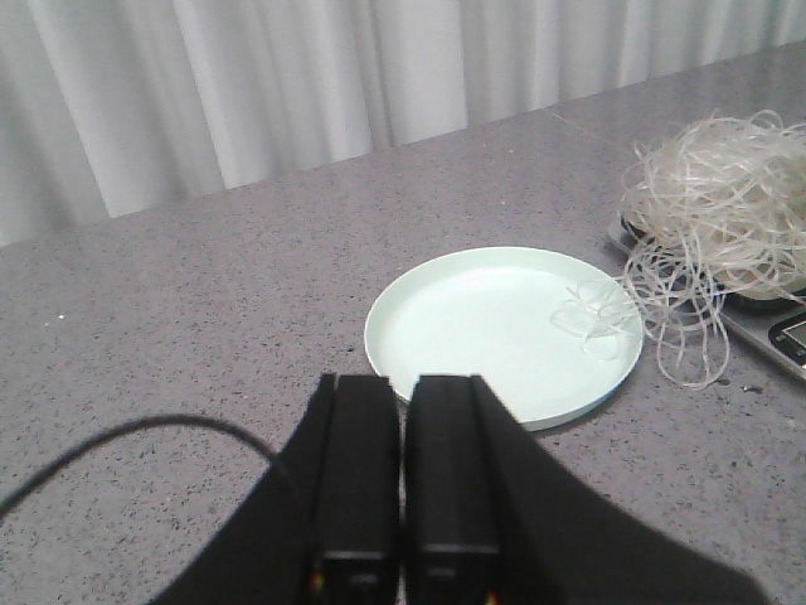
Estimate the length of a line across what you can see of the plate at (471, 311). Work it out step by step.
Actual size ≈ 18.2 cm
Opposite edges: (376, 301), (634, 362)
Size in the image = √((634 − 376)² + (362 − 301)²) = 265 px
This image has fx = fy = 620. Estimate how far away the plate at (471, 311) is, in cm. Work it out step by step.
Depth = focal length × actual size ÷ size in the image = 620 × 18.2 ÷ 265 = 42.6 cm
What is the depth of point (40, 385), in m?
0.454
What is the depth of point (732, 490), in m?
0.317
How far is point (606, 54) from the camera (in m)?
0.815
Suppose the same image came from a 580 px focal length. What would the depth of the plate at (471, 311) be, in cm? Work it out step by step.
Depth = focal length × actual size ÷ size in the image = 580 × 18.2 ÷ 265 = 39.8 cm
